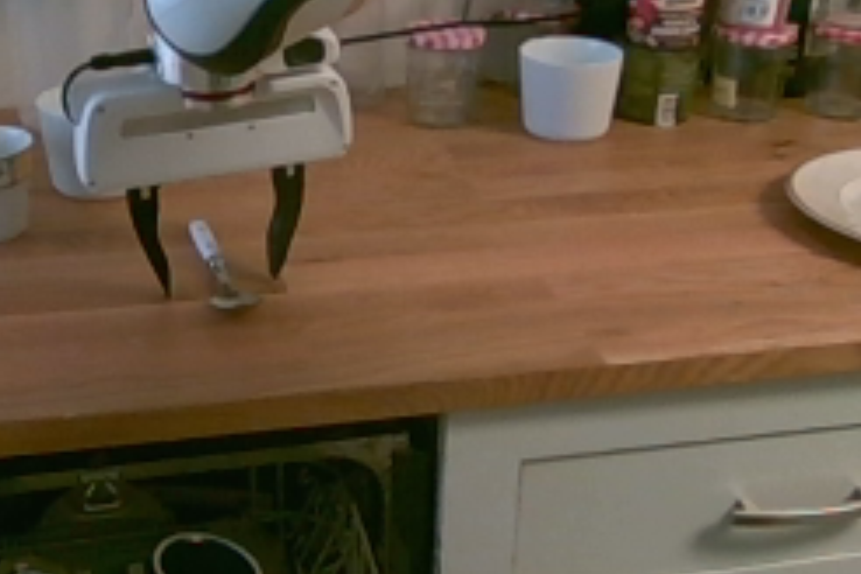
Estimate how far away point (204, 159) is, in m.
0.999
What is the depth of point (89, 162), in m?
0.974
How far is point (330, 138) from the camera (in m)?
1.021
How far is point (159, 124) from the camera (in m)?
0.979
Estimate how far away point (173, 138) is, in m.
0.985
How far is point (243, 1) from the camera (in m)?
0.786
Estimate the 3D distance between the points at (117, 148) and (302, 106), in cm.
13.6
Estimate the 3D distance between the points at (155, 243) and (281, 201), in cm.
9.9
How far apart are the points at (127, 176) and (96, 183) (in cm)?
2.3
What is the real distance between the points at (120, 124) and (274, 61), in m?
0.116
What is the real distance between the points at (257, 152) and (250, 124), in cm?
2.3
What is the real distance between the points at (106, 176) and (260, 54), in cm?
21.6
